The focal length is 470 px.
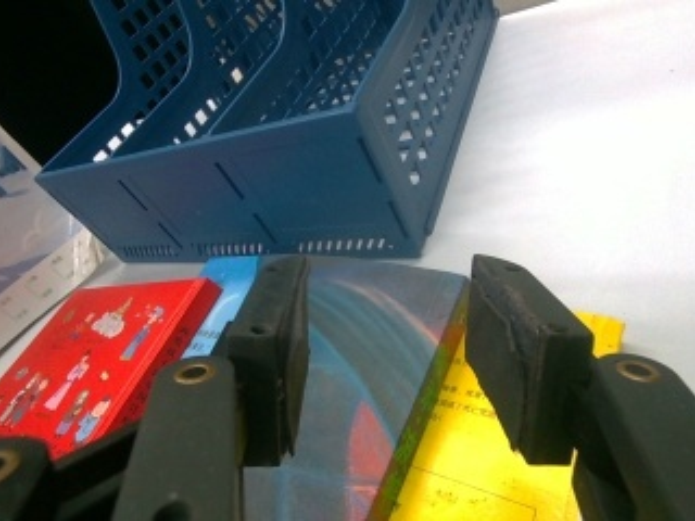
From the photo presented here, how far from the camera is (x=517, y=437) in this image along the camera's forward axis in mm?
77

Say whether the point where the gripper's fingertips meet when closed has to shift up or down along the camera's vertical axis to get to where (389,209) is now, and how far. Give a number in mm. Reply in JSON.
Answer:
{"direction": "up", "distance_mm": 31}

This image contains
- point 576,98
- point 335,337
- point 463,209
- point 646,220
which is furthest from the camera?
point 576,98

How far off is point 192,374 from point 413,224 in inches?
6.96

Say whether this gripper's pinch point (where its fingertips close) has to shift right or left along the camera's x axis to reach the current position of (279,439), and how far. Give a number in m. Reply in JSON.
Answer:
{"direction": "left", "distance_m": 0.020}

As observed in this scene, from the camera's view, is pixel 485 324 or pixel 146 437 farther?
pixel 485 324

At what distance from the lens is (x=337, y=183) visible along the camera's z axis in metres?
0.22

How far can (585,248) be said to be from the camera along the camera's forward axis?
0.21m

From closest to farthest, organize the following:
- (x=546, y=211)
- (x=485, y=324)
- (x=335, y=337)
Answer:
(x=485, y=324) < (x=335, y=337) < (x=546, y=211)

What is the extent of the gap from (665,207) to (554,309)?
6.63 inches

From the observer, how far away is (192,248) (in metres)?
0.31

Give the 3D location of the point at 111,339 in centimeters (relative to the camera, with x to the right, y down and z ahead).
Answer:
(-12.9, 4.3, 25.7)

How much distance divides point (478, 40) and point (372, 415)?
0.971 ft

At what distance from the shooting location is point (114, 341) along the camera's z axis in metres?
0.26

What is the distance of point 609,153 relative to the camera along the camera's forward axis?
9.44 inches

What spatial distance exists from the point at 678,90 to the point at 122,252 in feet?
1.23

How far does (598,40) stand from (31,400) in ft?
1.36

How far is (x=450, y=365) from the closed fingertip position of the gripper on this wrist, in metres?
0.08

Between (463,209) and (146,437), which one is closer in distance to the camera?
(146,437)

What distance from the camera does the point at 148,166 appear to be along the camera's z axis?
0.26 meters

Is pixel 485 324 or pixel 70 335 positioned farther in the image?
pixel 70 335

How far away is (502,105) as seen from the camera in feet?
1.00

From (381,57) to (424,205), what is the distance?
0.250ft

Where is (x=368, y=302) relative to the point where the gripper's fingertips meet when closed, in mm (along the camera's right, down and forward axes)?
(0, 10, 76)

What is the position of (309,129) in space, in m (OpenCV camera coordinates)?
(-0.016, -0.055, 0.198)

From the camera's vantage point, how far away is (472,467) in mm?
148

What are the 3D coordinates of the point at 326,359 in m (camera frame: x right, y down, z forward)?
(-0.008, 0.037, 0.179)
